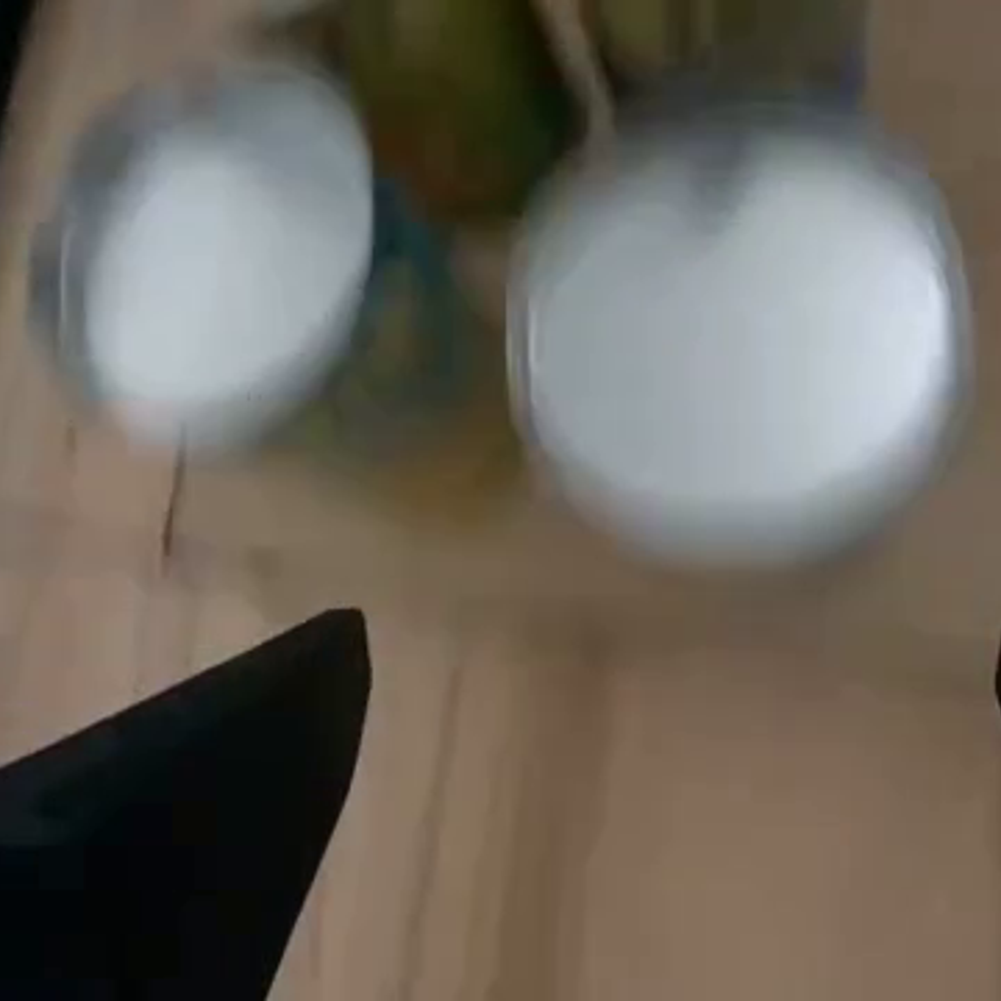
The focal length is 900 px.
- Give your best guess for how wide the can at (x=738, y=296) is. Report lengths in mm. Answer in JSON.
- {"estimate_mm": 68}
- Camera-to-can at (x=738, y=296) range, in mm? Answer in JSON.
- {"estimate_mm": 134}
